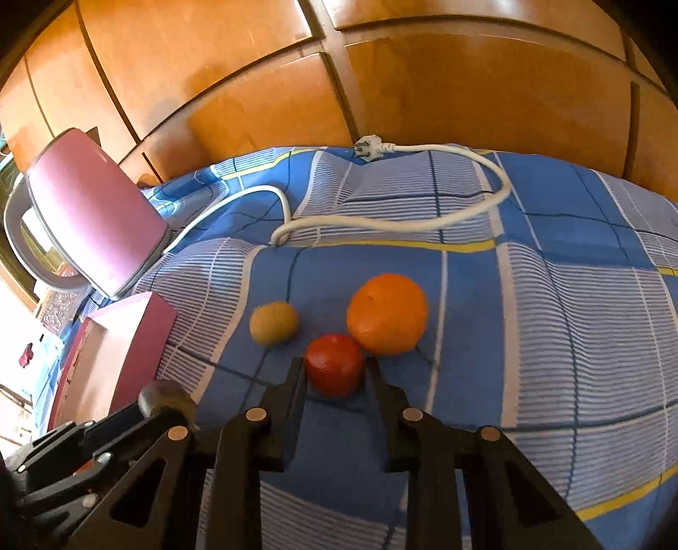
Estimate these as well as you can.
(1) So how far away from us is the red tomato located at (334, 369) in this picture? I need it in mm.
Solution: 112
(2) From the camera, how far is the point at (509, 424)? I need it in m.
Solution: 0.087
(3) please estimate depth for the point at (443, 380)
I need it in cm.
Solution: 11.2
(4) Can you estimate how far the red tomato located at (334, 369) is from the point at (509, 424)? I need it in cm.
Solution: 8.6
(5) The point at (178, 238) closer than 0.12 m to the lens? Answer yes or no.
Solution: no
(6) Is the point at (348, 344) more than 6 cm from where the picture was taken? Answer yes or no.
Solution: yes
